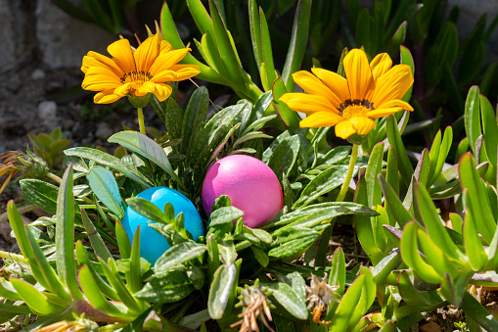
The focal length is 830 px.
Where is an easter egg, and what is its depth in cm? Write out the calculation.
Location: (245, 188)
Edge pixels: (207, 171), (282, 206)
Apparent span = √((282 - 207)² + (206 - 171)²) = 83 px
True span ≈ 4.8 cm
Distance = focal length · true span / apparent span = 830 · 4.8 / 83 = 48.0 cm
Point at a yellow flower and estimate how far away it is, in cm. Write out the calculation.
Location: (351, 94)
Edge pixels: (290, 107), (412, 80)
Apparent span = √((412 - 290)² + (107 - 80)²) = 125 px
True span ≈ 7.3 cm
Distance = focal length · true span / apparent span = 830 · 7.3 / 125 = 48.5 cm
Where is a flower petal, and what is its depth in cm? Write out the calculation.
Location: (307, 103)
Edge pixels: (280, 98), (338, 111)
Apparent span = √((338 - 280)² + (111 - 98)²) = 59 px
True span ≈ 3.3 cm
Distance = focal length · true span / apparent span = 830 · 3.3 / 59 = 46.4 cm
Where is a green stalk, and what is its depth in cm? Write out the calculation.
Location: (339, 199)
Edge pixels: (316, 265), (357, 144)
Apparent span = √((357 - 316)² + (265 - 144)²) = 128 px
True span ≈ 8.2 cm
Distance = focal length · true span / apparent span = 830 · 8.2 / 128 = 53.2 cm
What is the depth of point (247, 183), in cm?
48.8
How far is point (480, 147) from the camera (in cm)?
53.3
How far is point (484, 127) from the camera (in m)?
0.536
